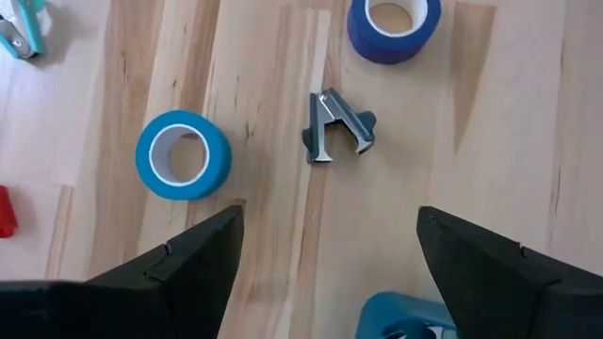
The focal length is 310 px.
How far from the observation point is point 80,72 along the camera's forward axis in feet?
0.782

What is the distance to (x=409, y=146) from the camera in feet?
0.758

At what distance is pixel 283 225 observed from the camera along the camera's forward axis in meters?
0.228

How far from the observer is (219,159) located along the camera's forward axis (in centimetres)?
20.7

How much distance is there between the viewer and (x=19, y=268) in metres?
0.228

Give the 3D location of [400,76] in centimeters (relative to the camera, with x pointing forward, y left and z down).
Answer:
(23.5, -7.5, -7.4)

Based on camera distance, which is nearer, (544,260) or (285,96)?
(544,260)

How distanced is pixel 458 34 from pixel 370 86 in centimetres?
8.1

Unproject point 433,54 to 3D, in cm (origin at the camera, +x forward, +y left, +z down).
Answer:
(23.6, -10.1, -9.2)

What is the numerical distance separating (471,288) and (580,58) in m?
0.260

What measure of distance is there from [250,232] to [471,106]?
19.4cm

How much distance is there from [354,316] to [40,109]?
28.9 centimetres

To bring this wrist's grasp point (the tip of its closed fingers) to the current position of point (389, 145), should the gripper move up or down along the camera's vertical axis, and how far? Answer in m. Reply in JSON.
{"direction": "up", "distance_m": 0.039}

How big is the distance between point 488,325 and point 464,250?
0.018 meters

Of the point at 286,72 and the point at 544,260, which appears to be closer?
the point at 544,260

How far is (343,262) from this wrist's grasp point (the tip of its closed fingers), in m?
0.127

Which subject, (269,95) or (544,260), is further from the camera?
(269,95)

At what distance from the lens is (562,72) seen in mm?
233

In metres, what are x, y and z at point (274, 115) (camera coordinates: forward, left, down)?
(0.234, 0.022, -0.044)

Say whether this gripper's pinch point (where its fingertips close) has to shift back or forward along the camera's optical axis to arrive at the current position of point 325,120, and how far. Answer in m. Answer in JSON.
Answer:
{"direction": "forward", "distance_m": 0.106}

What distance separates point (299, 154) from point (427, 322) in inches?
5.34

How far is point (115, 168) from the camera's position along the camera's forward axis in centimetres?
23.3

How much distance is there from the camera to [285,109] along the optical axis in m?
0.234

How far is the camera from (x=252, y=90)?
236 millimetres

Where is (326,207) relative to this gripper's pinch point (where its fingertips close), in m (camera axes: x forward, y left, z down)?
(0.119, -0.007, 0.007)
